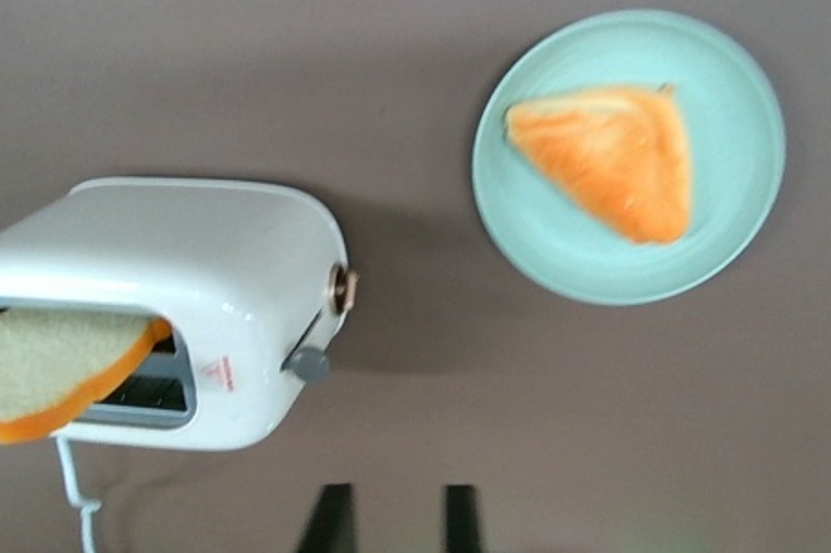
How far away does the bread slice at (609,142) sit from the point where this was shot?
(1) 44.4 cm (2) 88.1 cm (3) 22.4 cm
(1)
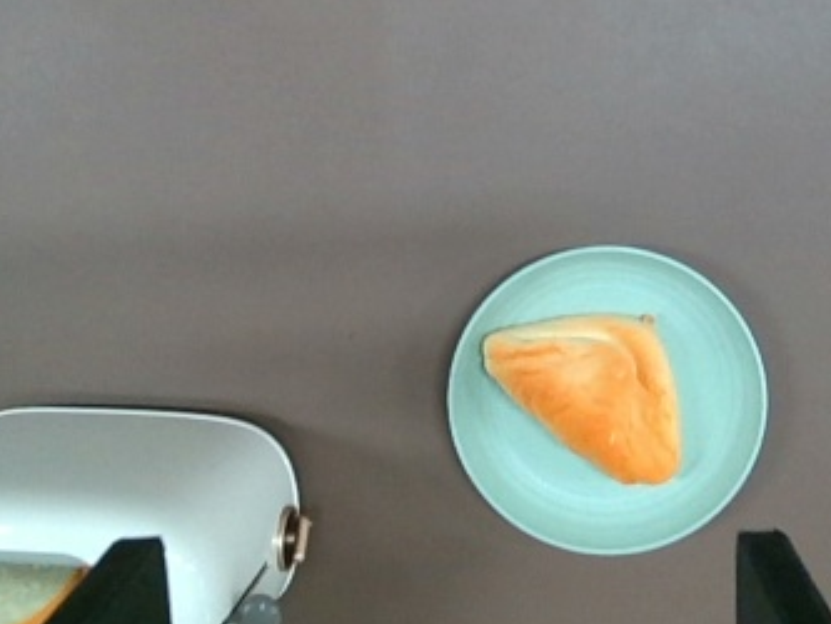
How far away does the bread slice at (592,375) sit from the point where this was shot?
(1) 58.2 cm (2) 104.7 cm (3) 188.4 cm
(1)
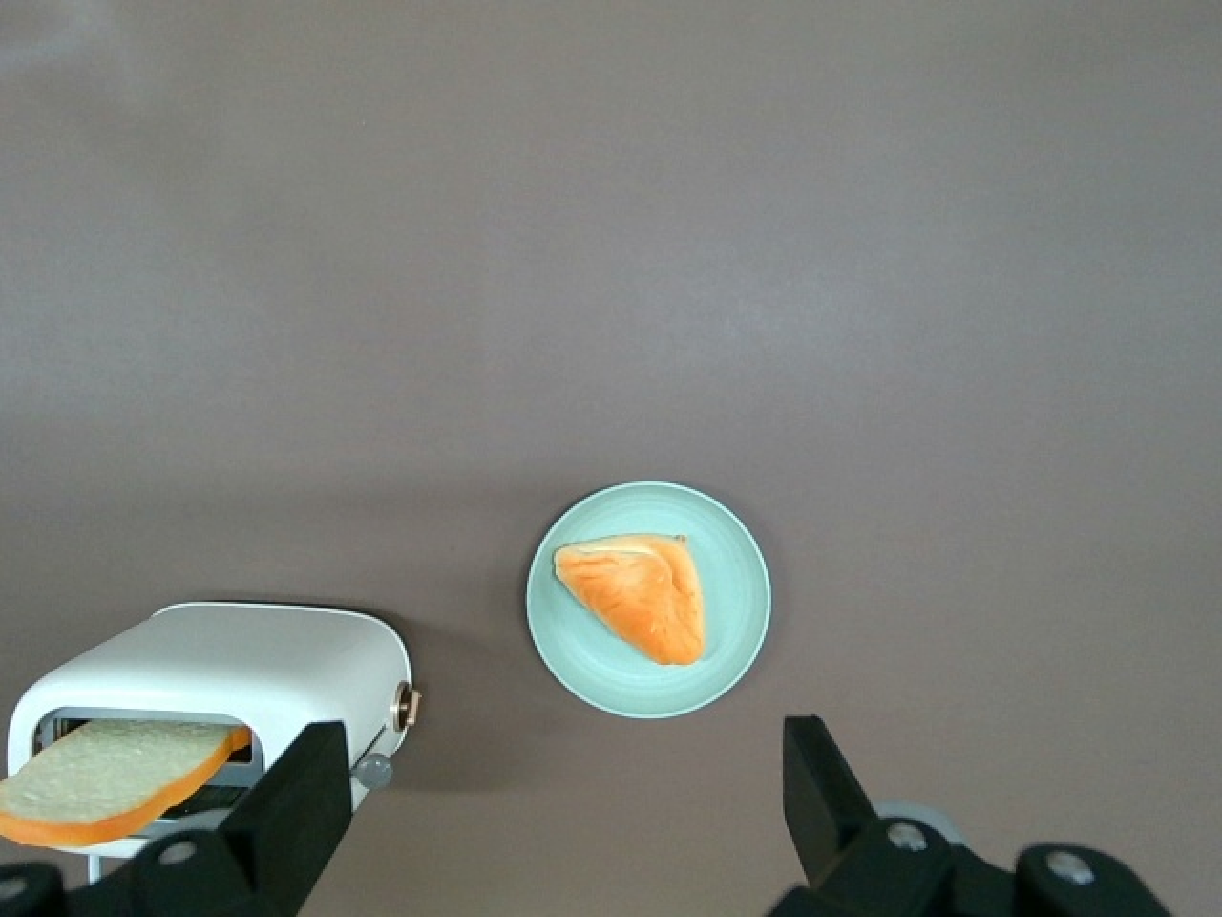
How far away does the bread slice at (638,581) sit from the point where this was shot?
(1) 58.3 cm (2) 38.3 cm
(1)
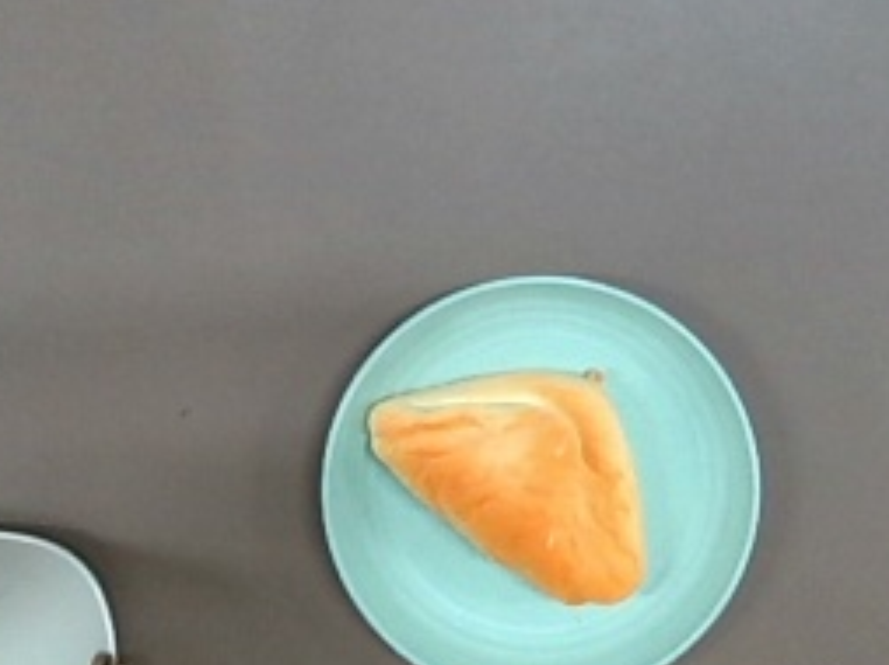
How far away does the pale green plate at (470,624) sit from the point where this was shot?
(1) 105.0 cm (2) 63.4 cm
(2)
